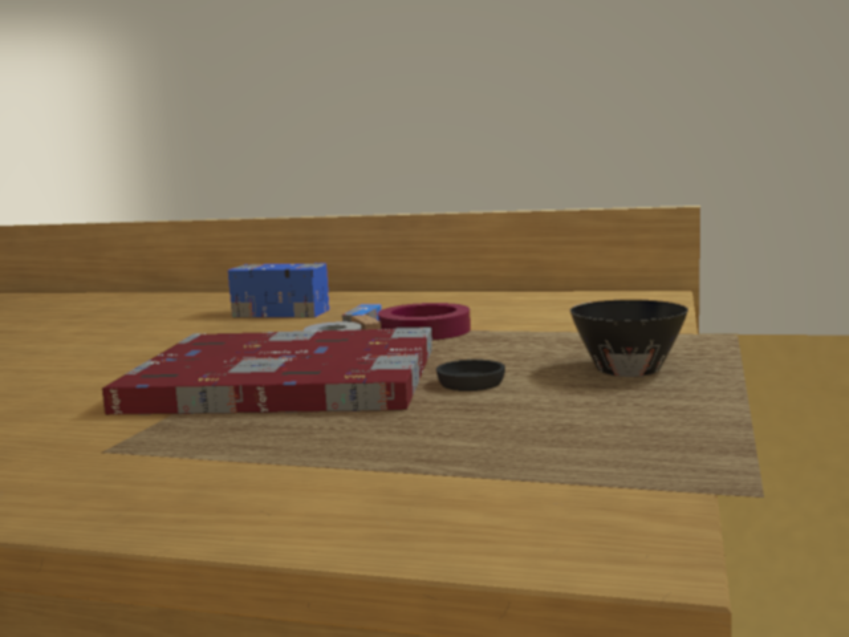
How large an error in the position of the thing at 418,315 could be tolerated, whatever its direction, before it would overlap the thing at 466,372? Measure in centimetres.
about 15.5 centimeters
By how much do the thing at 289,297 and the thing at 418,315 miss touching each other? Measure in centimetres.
about 13.0 centimeters
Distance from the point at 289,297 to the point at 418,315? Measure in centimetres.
about 18.8 centimeters
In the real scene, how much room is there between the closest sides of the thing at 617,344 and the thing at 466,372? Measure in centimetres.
about 7.4 centimeters
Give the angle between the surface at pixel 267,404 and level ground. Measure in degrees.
about 90 degrees
